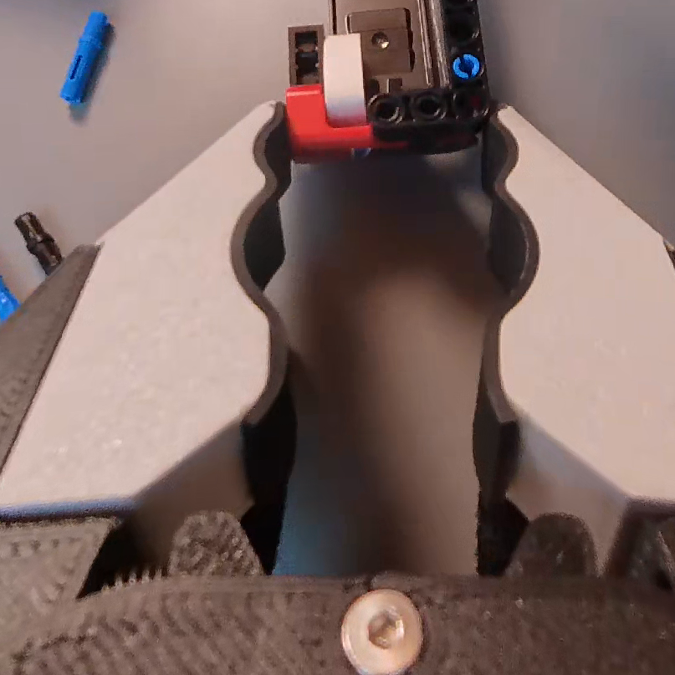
The distance from the camera to the black pin at column 37, row 239 comes out to 157 millimeters.
Measured point to point, pixel column 343, row 478 and the black pin at column 37, row 239 are 86 millimeters apart.
The segment joining pixel column 406, row 207 and pixel column 104, row 402 has a length of 91 millimeters.
Pixel column 485, row 583 and pixel column 33, row 253 are 134 millimeters apart.
Straight-line distance, pixel column 116, row 12 to pixel column 79, row 191: 49 millimeters.
Of pixel column 33, row 253 and pixel column 104, row 402, the camera is closer to pixel column 104, row 402.
